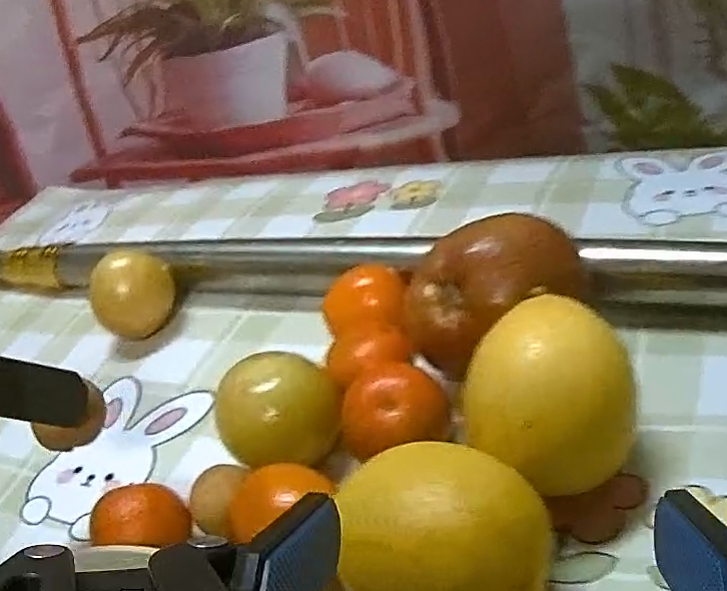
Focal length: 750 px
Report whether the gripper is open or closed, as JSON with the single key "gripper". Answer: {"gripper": "open"}
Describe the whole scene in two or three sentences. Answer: A group of round fruits in orange, yellow, yellow-green and reddish brown lies on a pale checked cloth printed with cartoon rabbits and flowers. A shiny metal pole lies across the cloth behind them, and the backdrop shows a potted plant on red furniture. Dark gripper parts, including two blue-padded fingers, show along the bottom and left edges.
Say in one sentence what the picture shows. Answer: The picture shows a robot gripper's view of assorted citrus-like fruits and a shiny metal pole on a checked cloth with a rabbit print.
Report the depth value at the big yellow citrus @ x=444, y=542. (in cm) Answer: About 17.6 centimetres.
